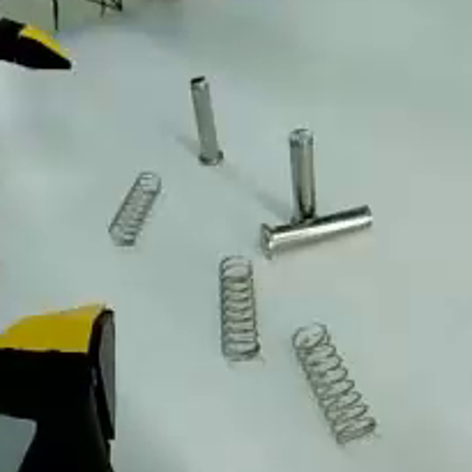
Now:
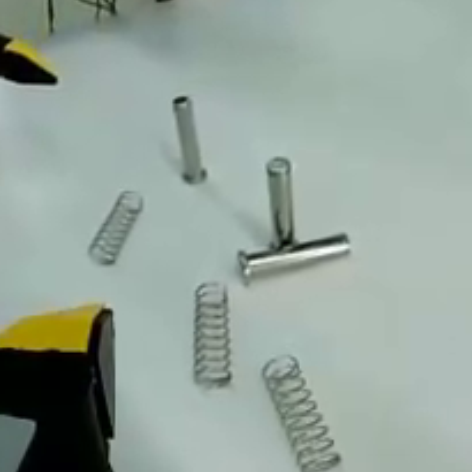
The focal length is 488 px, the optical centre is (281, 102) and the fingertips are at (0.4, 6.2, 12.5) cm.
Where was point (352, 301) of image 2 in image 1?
[375, 272]
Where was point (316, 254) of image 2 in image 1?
[338, 227]
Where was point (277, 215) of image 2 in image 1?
[299, 188]
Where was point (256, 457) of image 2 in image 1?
[283, 429]
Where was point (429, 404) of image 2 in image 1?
[440, 389]
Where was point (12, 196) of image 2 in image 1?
[24, 186]
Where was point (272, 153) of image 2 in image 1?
[293, 125]
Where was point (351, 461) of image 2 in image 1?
[384, 429]
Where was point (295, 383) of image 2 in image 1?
[326, 350]
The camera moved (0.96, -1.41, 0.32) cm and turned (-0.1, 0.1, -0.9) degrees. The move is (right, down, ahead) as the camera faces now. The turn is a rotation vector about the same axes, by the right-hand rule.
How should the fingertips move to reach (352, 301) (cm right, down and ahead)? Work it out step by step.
Match in image 1: (375, 272)
Lens distortion: too large to triangulate
Depth ≈ 22.1 cm
Right of the camera ≈ 3.5 cm
Down from the camera ≈ 9.7 cm
Offset = (right, down, depth) - fingertips = (3.5, 9.7, 22.1) - (0.4, 6.2, 12.5) = (3.1, 3.5, 9.6) cm
Between the fingers? no
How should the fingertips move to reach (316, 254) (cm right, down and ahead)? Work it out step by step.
Match in image 1: (338, 227)
Lens distortion: too large to triangulate
Depth ≈ 24.6 cm
Right of the camera ≈ 1.8 cm
Down from the camera ≈ 8.0 cm
Offset = (right, down, depth) - fingertips = (1.8, 8.0, 24.6) - (0.4, 6.2, 12.5) = (1.4, 1.8, 12.1) cm
Between the fingers? no
